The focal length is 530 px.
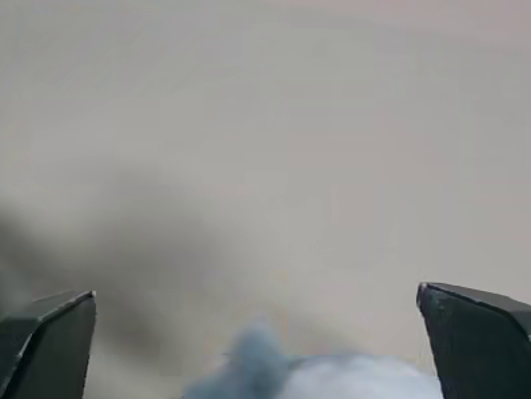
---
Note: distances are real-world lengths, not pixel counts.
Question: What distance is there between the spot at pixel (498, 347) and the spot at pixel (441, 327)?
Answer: 1.9 centimetres

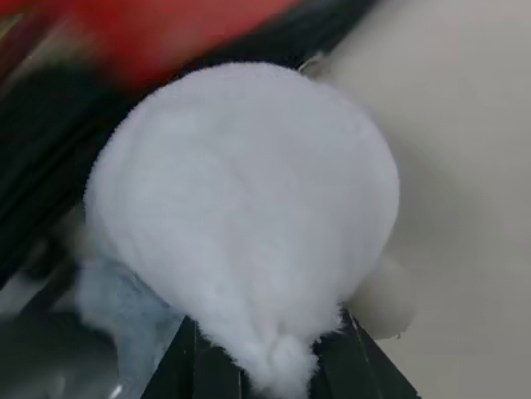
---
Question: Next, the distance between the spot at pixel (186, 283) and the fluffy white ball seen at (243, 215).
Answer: 1.3 centimetres

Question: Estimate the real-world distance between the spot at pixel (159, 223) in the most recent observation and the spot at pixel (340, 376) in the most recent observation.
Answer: 3.4 centimetres

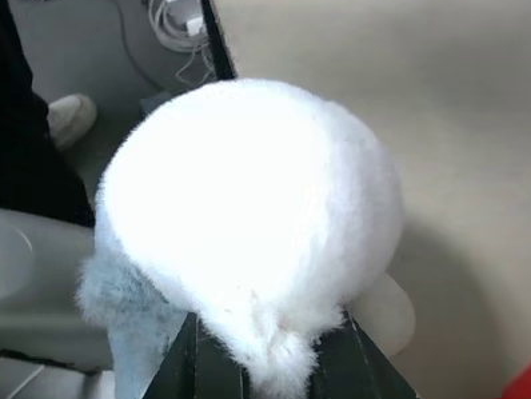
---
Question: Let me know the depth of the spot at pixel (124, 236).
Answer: 8.6 centimetres

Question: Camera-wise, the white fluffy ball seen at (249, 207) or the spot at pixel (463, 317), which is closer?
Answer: the white fluffy ball seen at (249, 207)

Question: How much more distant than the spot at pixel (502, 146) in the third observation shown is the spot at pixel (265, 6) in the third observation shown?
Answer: 3.8 centimetres

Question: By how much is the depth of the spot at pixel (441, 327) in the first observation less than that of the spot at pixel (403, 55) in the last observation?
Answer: 7.8 centimetres

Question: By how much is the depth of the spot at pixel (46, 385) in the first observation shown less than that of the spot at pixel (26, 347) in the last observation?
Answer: 23.8 centimetres

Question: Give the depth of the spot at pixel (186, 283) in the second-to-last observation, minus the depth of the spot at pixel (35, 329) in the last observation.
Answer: -22.6 centimetres

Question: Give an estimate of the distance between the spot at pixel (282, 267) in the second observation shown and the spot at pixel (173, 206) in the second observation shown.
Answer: 1.9 centimetres

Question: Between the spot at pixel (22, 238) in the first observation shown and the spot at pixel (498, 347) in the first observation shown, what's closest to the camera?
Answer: the spot at pixel (498, 347) in the first observation shown

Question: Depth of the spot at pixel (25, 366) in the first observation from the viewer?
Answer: 6.3 centimetres

